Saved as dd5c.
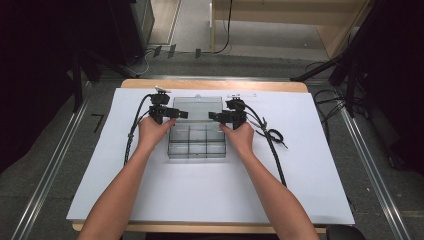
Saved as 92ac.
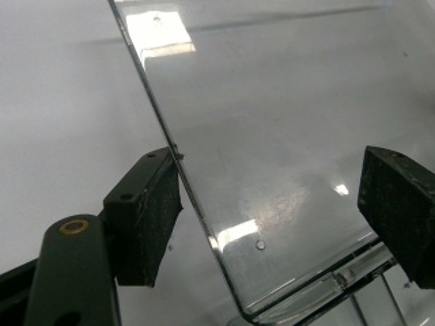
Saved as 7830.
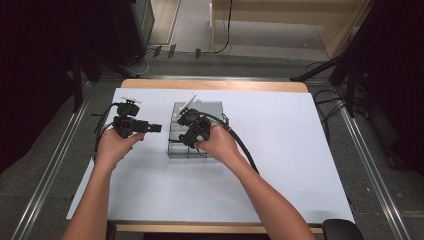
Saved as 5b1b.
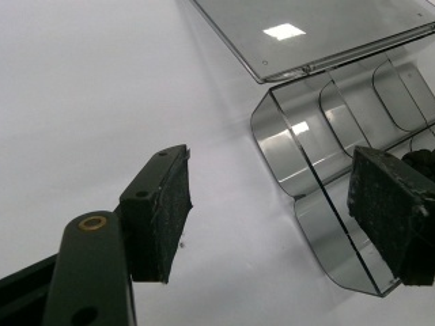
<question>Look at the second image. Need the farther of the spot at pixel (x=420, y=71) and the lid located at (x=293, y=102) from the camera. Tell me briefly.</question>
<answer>I think the spot at pixel (x=420, y=71).</answer>
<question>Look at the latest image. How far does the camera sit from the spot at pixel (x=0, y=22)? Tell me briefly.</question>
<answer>Estimated at 18.3 cm.</answer>
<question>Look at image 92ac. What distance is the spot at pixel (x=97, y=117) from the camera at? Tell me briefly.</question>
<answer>The depth is 12.4 cm.</answer>
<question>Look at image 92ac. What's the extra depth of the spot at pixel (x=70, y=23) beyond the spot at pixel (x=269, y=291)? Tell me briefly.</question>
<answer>2.6 cm behind.</answer>
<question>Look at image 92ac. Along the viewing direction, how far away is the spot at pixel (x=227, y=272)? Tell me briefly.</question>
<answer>The depth is 11.6 cm.</answer>
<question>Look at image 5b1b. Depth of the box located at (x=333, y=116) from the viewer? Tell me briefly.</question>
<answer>The box located at (x=333, y=116) sits about 21.4 cm away.</answer>
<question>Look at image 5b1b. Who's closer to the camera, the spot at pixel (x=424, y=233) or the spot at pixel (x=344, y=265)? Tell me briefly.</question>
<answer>The spot at pixel (x=424, y=233) is closer to the camera.</answer>
